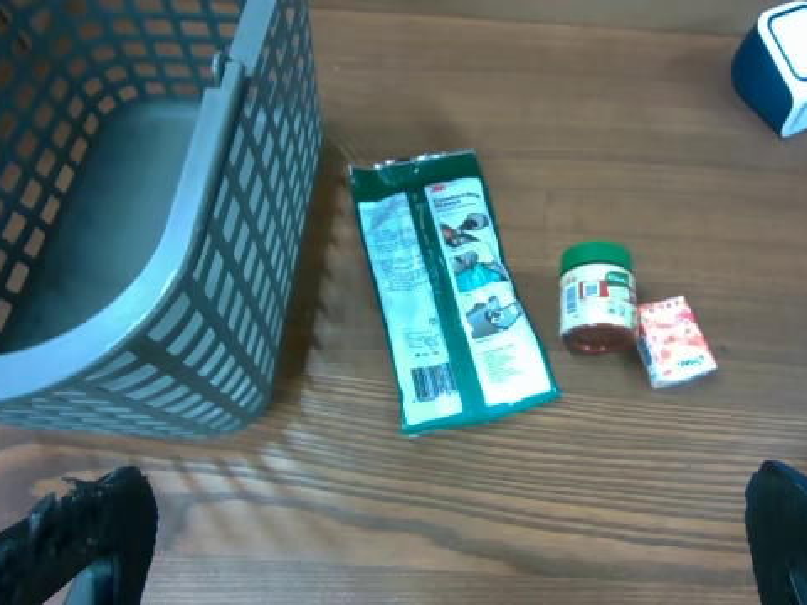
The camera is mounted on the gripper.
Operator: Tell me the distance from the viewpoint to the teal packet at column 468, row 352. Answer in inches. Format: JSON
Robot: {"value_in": 19.1}
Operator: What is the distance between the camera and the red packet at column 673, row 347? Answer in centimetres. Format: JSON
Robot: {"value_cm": 47.8}
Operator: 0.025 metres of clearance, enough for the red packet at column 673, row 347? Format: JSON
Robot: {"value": false}
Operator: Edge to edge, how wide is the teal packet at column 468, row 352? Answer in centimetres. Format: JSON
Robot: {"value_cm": 12.2}
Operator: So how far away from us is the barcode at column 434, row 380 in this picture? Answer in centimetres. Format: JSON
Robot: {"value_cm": 47.1}
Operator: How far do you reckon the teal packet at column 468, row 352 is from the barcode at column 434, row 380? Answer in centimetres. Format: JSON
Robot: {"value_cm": 4.0}
